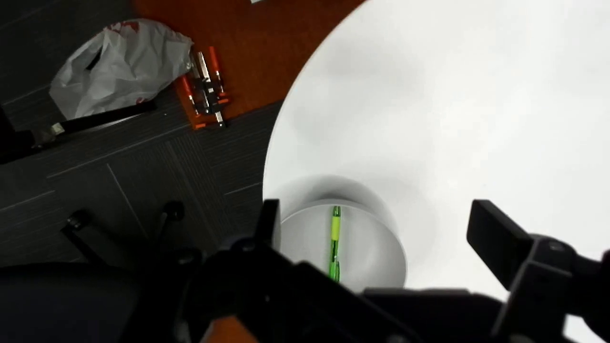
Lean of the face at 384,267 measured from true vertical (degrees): 23
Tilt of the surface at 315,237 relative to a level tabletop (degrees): 4
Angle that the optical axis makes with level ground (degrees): 72
